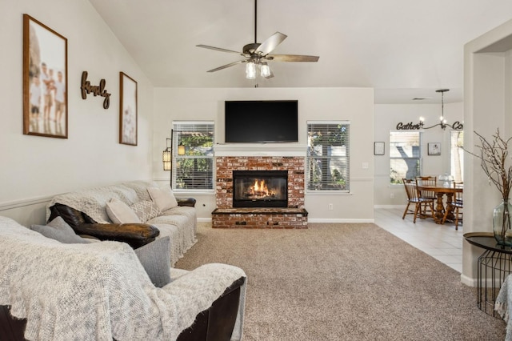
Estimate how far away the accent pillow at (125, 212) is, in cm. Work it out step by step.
Endpoints: (106, 203), (141, 223)
Physical size ≈ 43.9 cm
Apparent size = √((141 − 106)² + (223 − 203)²) = 40 px
Focal length ≈ 310 px
Distance from the camera = focal length × physical size ÷ apparent size = 310 × 43.9 ÷ 40 = 340.2 cm
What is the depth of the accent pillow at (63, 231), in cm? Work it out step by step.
Endpoints: (35, 224), (88, 243)
Physical size ≈ 33.6 cm
Apparent size = √((88 − 35)² + (243 − 224)²) = 56 px
Distance from the camera = focal length × physical size ÷ apparent size = 310 × 33.6 ÷ 56 = 186.0 cm
